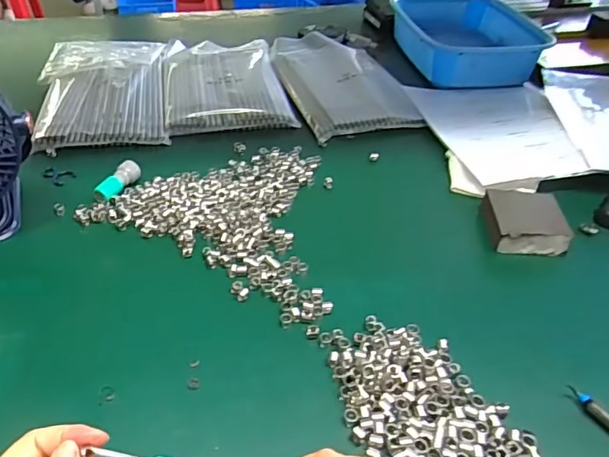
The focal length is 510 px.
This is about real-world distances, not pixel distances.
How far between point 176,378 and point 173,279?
11.0 cm

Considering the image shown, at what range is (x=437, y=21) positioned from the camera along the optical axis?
108.3cm

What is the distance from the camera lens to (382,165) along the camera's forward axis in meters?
0.672

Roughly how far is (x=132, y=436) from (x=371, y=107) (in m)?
0.560

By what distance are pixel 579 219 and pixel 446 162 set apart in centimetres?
16.0

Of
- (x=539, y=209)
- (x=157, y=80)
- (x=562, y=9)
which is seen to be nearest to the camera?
(x=539, y=209)

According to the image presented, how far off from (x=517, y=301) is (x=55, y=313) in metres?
0.408

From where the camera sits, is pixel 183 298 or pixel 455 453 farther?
pixel 183 298

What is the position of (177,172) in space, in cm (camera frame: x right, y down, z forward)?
(-15.6, -6.9, 61.9)

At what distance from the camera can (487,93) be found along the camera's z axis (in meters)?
0.874

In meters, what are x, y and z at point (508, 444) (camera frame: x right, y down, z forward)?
(0.139, 0.148, 0.369)

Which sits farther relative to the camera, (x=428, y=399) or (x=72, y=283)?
(x=72, y=283)

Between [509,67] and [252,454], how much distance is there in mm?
761

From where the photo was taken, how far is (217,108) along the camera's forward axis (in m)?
0.738

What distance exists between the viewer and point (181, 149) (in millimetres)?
673

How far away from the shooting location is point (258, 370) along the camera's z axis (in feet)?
1.349

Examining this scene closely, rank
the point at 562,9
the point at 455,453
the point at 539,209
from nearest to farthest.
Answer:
the point at 455,453 < the point at 539,209 < the point at 562,9

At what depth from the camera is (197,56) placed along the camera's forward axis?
0.881 meters

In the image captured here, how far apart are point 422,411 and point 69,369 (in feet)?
0.899

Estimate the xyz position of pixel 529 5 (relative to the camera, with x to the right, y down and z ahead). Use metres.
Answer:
(0.476, -0.475, 1.142)

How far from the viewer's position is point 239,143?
67.6 centimetres

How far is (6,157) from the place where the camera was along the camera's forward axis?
0.474 metres

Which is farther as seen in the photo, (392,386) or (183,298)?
(183,298)
